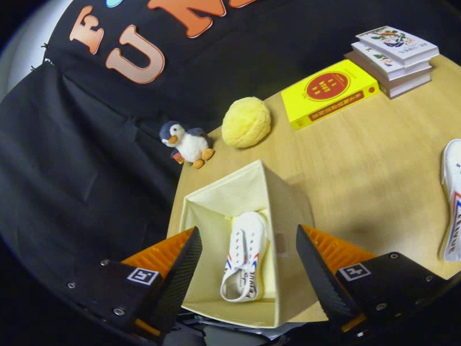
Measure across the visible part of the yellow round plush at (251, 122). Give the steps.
Actual span ≈ 13.2 cm
Edge pixels: (223, 122), (270, 122)
Span in pixels = 270 - 223 = 47 px
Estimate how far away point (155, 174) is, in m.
0.99
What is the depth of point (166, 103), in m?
0.82
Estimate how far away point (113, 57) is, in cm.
59.4
